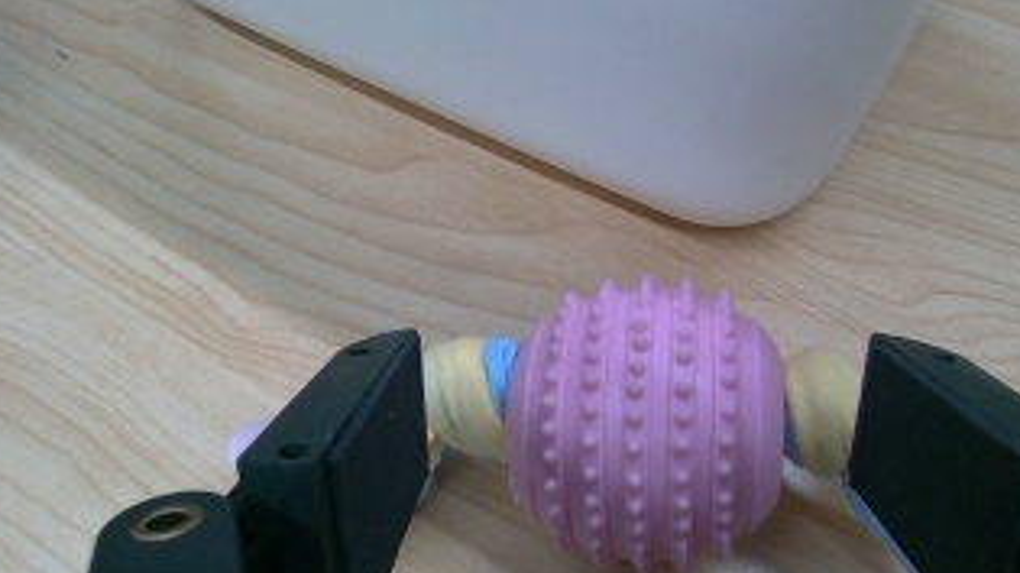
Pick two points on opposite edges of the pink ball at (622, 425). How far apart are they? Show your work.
Physical size ≈ 4.7 cm
Endpoints: (506, 425), (782, 425)
Apparent size = 782 - 506 = 276 px
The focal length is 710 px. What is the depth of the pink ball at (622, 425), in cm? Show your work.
Depth = focal length · physical size / apparent size = 710 · 4.7 / 276 = 12.1 cm
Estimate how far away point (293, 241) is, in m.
0.20
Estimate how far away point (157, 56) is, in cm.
23.7
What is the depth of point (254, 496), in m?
0.07
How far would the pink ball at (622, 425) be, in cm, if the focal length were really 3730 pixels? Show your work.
Depth = focal length · physical size / apparent size = 3730 · 4.7 / 276 = 63.5 cm
